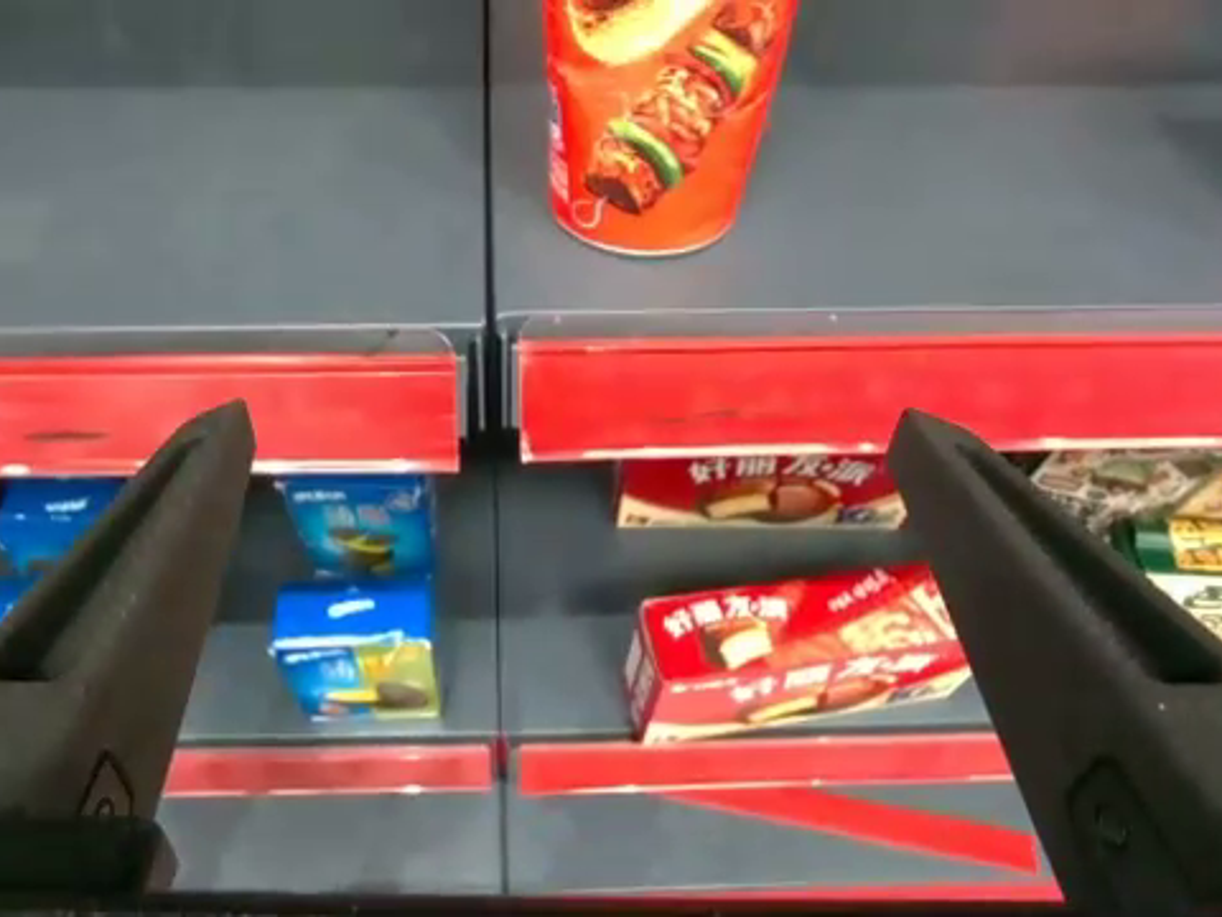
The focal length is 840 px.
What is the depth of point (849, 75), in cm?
35.9
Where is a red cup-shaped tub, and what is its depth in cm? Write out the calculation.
Pixel: (663, 115)
Opposite edges: (556, 128), (762, 128)
Span in the image = 762 − 556 = 206 px
Real span ≈ 7.1 cm
Distance from the camera = focal length × real span ÷ span in the image = 840 × 7.1 ÷ 206 = 29.0 cm
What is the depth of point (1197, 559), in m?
0.50
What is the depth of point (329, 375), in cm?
28.8
